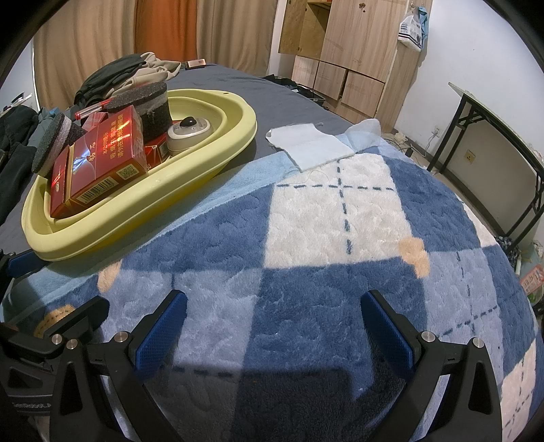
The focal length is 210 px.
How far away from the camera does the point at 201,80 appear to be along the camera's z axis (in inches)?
13.62

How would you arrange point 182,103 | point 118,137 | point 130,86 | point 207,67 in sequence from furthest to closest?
point 207,67
point 130,86
point 182,103
point 118,137

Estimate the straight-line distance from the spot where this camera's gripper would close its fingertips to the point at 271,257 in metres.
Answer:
0.023

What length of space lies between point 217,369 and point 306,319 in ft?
0.166

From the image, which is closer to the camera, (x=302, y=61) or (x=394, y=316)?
(x=394, y=316)

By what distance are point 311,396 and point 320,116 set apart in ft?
1.019

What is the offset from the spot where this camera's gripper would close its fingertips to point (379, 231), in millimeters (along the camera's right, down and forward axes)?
(71, -37, 4)

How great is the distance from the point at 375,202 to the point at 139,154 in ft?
0.602

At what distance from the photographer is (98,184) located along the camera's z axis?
110 millimetres

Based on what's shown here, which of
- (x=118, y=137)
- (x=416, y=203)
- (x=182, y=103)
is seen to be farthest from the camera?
(x=182, y=103)

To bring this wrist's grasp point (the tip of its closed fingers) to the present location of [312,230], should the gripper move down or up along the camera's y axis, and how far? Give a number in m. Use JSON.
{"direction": "up", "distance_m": 0.038}

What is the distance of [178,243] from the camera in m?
0.128

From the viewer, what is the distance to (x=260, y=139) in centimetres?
20.1

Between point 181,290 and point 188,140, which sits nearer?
point 181,290

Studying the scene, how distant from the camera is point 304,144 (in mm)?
194

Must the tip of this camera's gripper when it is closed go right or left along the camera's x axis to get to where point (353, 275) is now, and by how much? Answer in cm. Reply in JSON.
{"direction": "right", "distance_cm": 4.4}

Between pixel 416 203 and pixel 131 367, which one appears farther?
pixel 416 203

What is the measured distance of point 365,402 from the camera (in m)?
0.070

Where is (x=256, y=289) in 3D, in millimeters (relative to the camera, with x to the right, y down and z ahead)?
(-10, 31, 110)

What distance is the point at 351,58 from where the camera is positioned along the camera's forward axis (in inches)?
43.00

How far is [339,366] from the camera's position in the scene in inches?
3.27

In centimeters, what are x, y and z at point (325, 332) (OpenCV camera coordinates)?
(2.5, 5.0, 9.4)

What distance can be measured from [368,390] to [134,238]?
0.567ft

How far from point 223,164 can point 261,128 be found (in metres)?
0.090

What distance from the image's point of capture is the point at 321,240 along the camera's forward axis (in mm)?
128

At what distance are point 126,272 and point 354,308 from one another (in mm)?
139

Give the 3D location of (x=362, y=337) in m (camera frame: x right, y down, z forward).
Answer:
(0.045, 0.054, 0.092)
